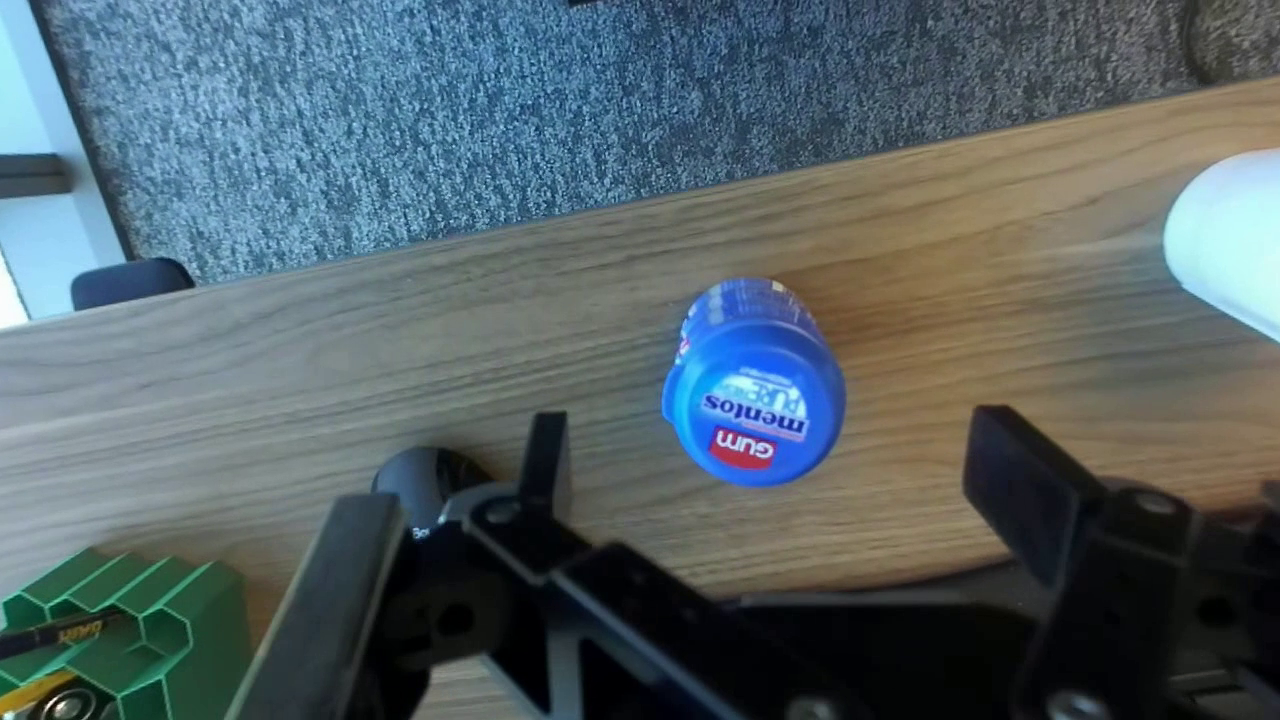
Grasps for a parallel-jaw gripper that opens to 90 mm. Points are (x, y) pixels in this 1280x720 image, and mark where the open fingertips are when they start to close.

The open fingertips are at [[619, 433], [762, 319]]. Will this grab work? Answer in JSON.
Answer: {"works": false, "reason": "finger_hits_object"}

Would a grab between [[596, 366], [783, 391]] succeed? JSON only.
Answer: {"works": false, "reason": "finger_hits_object"}

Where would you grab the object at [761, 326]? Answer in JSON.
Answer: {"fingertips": [[639, 388], [867, 372]]}

